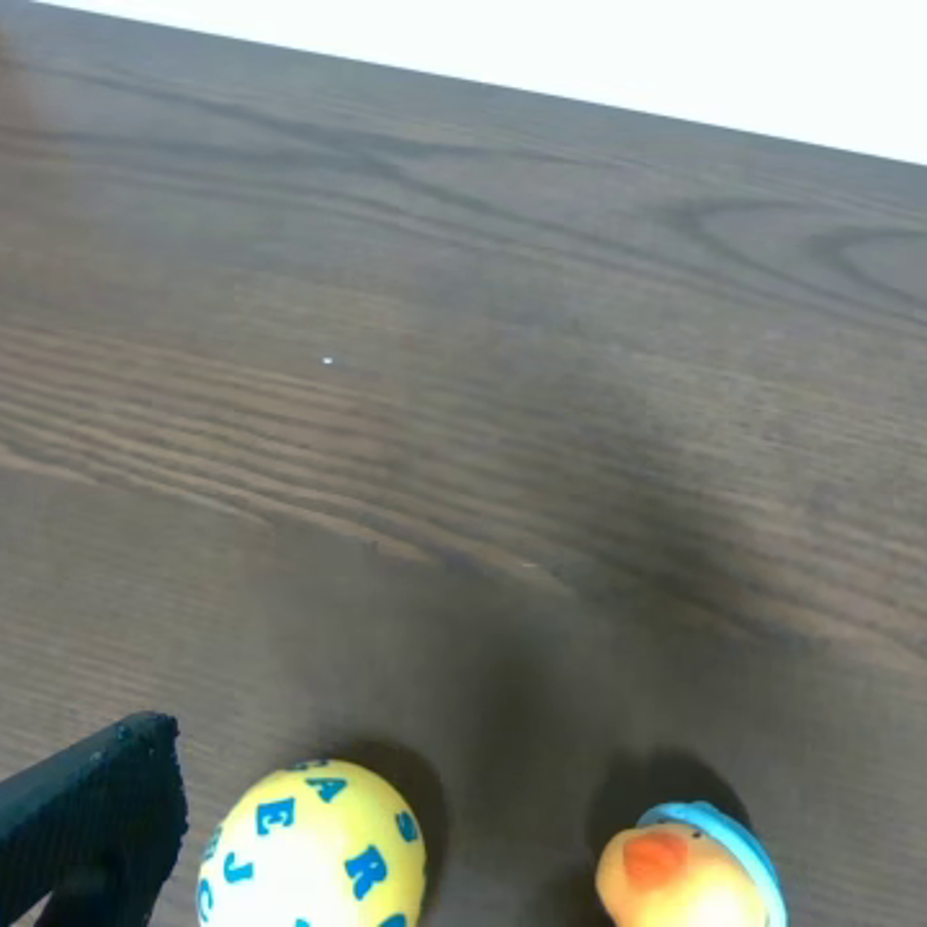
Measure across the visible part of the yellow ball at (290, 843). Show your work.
Real span ≈ 6.1 cm
Edges: (209, 843), (423, 843)
Apparent span = 423 - 209 = 214 px
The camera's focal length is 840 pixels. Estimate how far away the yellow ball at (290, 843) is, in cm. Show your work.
Depth = focal length · real span / apparent span = 840 · 6.1 / 214 = 23.9 cm
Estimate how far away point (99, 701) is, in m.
0.313
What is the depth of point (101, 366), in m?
0.404
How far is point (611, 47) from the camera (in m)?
0.518
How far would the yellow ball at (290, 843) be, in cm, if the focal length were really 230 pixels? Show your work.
Depth = focal length · real span / apparent span = 230 · 6.1 / 214 = 6.6 cm
